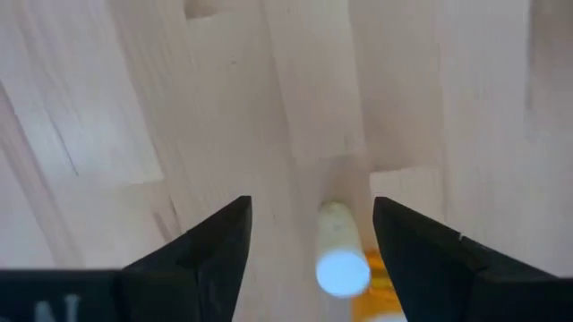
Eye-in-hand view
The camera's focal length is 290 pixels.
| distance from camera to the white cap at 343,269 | 14.2 centimetres. |
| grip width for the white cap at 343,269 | 2.6 centimetres. |
